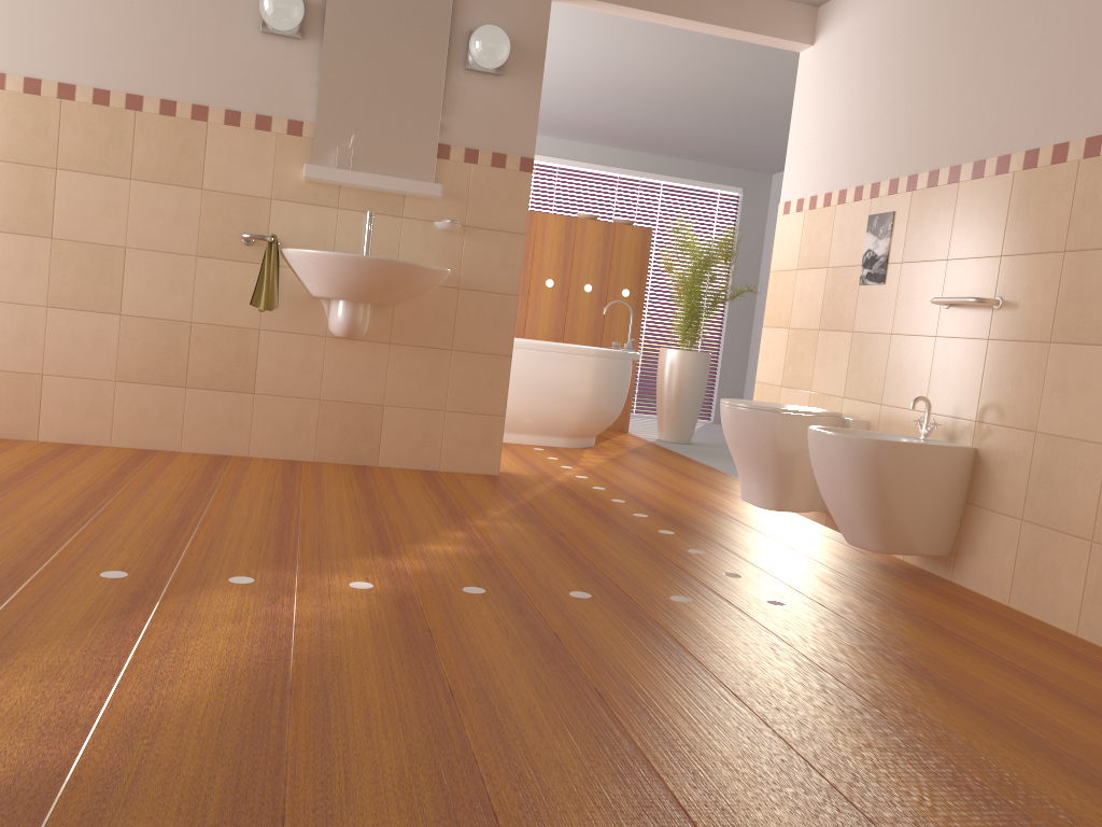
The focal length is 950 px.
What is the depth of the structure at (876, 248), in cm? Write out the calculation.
Edges: (881, 213), (871, 284)
True size ≈ 28.0 cm
Size in the image = √((881 - 871)² + (284 - 213)²) = 72 px
Distance from the camera = focal length × true size / size in the image = 950 × 28.0 / 72 = 369.4 cm
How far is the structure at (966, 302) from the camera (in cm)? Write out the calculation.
Edges: (930, 301), (1002, 303)
True size ≈ 23.7 cm
Size in the image = √((1002 - 930)² + (303 - 301)²) = 72 px
Distance from the camera = focal length × true size / size in the image = 950 × 23.7 / 72 = 312.7 cm
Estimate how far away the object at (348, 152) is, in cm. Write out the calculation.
Edges: (354, 134), (350, 170)
True size ≈ 14.8 cm
Size in the image = √((354 - 350)² + (170 - 134)²) = 36 px
Distance from the camera = focal length × true size / size in the image = 950 × 14.8 / 36 = 390.6 cm
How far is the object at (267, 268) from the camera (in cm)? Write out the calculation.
Edges: (273, 234), (271, 310)
True size ≈ 30.2 cm
Size in the image = √((273 - 271)² + (310 - 234)²) = 76 px
Distance from the camera = focal length × true size / size in the image = 950 × 30.2 / 76 = 377.5 cm
